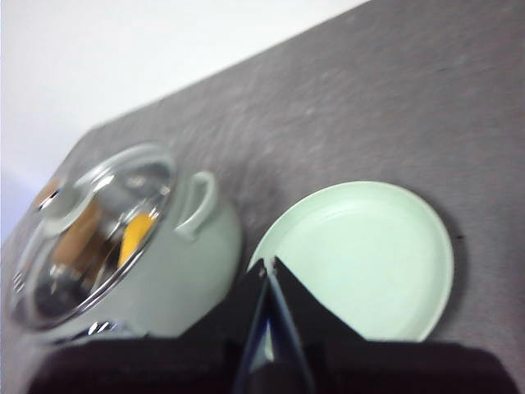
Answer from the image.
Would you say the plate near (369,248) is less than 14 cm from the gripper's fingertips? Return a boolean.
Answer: false
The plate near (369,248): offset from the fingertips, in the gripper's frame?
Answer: right: 9.8 cm, then down: 10.6 cm, then forward: 20.2 cm
